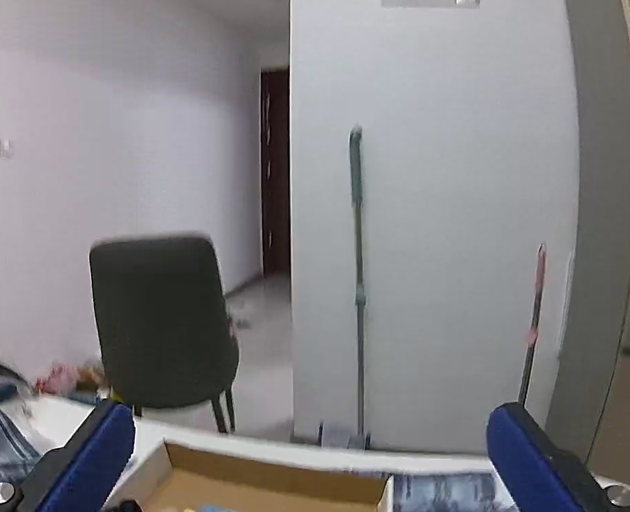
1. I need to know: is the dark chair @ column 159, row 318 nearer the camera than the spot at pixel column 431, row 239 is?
Yes
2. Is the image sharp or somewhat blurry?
Somewhat blurry
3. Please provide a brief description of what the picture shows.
The picture shows an indoor room with a dark chair, two long-handled poles resting against a pale surface, and an open box on a white table, with two blue gripper fingers at the lower edges.
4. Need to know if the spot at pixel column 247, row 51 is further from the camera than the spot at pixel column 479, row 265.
Yes
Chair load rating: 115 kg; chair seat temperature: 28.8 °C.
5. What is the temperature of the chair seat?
28.8 °C
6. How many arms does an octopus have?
Eight
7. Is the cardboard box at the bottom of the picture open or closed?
Open
